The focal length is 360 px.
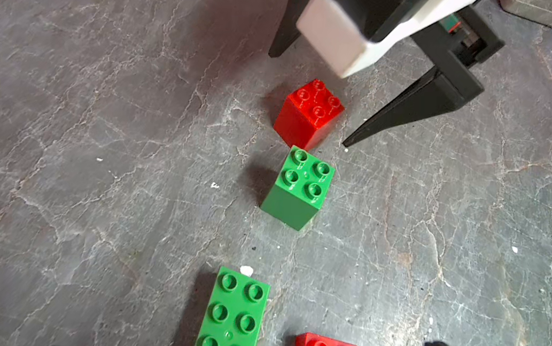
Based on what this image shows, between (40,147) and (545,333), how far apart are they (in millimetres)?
371

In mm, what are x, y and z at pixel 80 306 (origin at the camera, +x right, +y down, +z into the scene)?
(-111, 70, 197)

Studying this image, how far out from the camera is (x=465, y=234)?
0.29 m

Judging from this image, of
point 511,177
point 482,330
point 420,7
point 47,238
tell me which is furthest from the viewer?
point 511,177

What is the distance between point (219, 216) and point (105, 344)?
0.315 feet

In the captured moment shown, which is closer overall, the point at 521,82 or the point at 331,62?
the point at 331,62

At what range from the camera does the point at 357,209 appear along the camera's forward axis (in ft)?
0.91

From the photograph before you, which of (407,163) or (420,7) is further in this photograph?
(407,163)

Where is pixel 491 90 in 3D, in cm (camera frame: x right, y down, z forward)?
(21.7, -7.9, 38.3)

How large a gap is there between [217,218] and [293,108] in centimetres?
9.0

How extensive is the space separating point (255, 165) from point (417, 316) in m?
0.15

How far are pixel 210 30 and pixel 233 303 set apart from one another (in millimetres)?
220

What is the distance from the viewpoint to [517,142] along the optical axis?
14.12 inches

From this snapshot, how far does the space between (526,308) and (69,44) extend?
39.0 cm

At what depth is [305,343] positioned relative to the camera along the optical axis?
0.21 meters

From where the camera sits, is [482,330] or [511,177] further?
[511,177]

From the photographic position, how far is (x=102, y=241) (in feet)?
0.70

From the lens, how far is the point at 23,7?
0.879 feet

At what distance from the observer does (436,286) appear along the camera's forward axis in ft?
0.88

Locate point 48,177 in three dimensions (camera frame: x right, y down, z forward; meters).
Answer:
(-0.148, 0.002, 0.221)

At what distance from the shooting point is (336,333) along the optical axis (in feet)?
0.77

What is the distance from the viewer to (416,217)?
11.36 inches

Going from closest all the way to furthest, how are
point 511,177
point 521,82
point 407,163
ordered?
point 407,163 < point 511,177 < point 521,82
